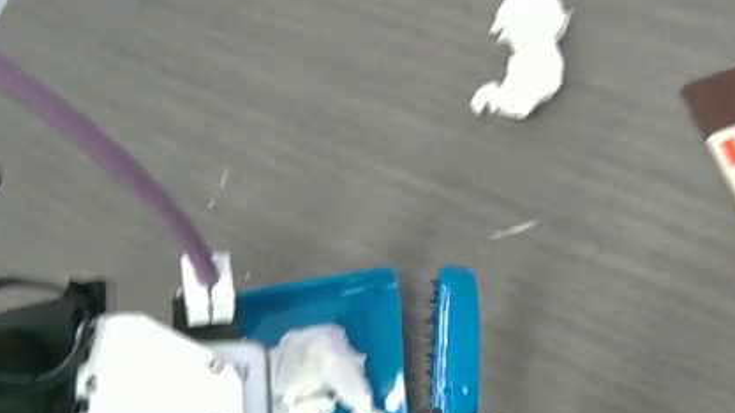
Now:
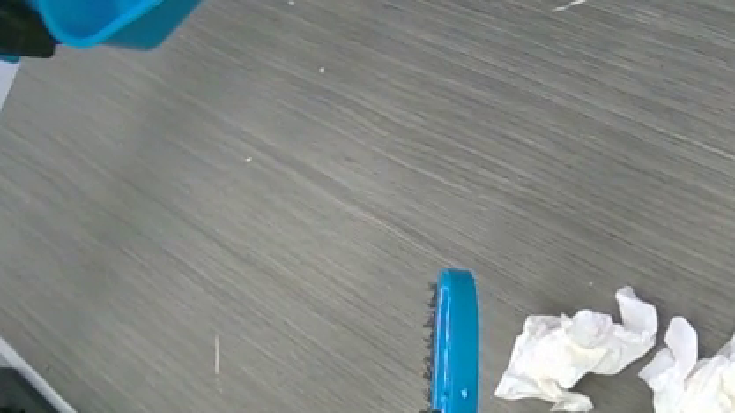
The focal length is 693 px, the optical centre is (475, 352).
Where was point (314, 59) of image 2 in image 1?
[240, 261]
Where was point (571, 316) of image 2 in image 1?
out of view
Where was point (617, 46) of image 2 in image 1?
[558, 274]
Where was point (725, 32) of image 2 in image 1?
[658, 269]
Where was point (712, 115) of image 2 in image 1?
[653, 347]
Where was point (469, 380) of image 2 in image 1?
moved
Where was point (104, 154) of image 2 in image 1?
out of view
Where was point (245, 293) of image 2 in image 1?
out of view
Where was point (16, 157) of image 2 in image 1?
out of view
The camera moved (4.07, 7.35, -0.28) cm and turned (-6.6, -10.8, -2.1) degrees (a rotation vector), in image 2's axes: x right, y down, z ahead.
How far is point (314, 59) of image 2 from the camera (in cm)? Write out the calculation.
Match in image 1: (240, 261)
Lens distortion: small
Corrected for the turn = (240, 261) rotated by (6.6, 10.8, 2.1) degrees = (380, 178)
Shift in y = 178 - 59 = 119 px
Pixels from centre = 178 - 352 = -174 px
Depth = (focal length * move down - pixels from centre * move ahead) / shift = (693 * 7.35 - (-174) * (-0.28)) / 119 = (5093.55 - 48.72) / 119 = 5044.83 / 119 = 42.4 cm
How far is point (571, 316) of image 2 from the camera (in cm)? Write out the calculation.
Match in image 1: out of view, so can't triangulate
Estimated depth ≈ 33.9 cm
